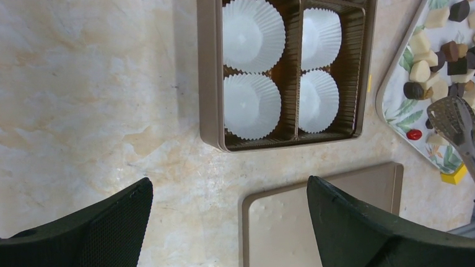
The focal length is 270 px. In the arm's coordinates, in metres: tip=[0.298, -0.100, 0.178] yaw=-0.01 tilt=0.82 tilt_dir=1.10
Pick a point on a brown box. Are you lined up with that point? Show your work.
Brown box: at (348, 69)
Where the gripper would land if lowered straight down: (164, 145)
Gap right in the picture: about 0.231 m
Gap up in the picture: about 0.091 m
Picture right, in the arm's axes = (cos(yaw), sin(yaw)) = (cos(-0.01), sin(-0.01)) = (1.000, -0.010)
Picture up, in the arm's axes = (-sin(yaw), cos(yaw)) = (0.010, 1.000)
Move = gap right * picture right + gap up * picture up = 0.231 * (1.000, -0.010) + 0.091 * (0.010, 1.000) = (0.232, 0.089) m
New position = tip + move = (0.298, -0.100) + (0.232, 0.089) = (0.530, -0.011) m
Length of the move = sqrt(0.232^2 + 0.089^2) = 0.248 m
Lined up (within 0.02 m)? 0.248 >= 0.02, so no
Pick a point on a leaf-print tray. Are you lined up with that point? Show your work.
Leaf-print tray: at (401, 111)
Where the gripper would land if lowered straight down: (164, 145)
Gap right in the picture: about 0.403 m
Gap up in the picture: about 0.036 m
Picture right, in the arm's axes = (cos(yaw), sin(yaw)) = (cos(-0.01), sin(-0.01)) = (1.000, -0.010)
Picture up, in the arm's axes = (-sin(yaw), cos(yaw)) = (0.010, 1.000)
Move = gap right * picture right + gap up * picture up = 0.403 * (1.000, -0.010) + 0.036 * (0.010, 1.000) = (0.403, 0.032) m
New position = tip + move = (0.298, -0.100) + (0.403, 0.032) = (0.701, -0.068) m
Length of the move = sqrt(0.403^2 + 0.032^2) = 0.404 m
Lined up (within 0.02 m)? 0.404 >= 0.02, so no
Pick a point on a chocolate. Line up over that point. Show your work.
Chocolate: at (413, 90)
Where the gripper would land if lowered straight down: (164, 145)
Gap right in the picture: about 0.405 m
Gap up in the picture: about 0.072 m
Picture right, in the arm's axes = (cos(yaw), sin(yaw)) = (cos(-0.01), sin(-0.01)) = (1.000, -0.010)
Picture up, in the arm's axes = (-sin(yaw), cos(yaw)) = (0.010, 1.000)
Move = gap right * picture right + gap up * picture up = 0.405 * (1.000, -0.010) + 0.072 * (0.010, 1.000) = (0.406, 0.068) m
New position = tip + move = (0.298, -0.100) + (0.406, 0.068) = (0.704, -0.032) m
Length of the move = sqrt(0.406^2 + 0.068^2) = 0.412 m
Lined up to begin with (within 0.02 m)? 0.412 >= 0.02, so no
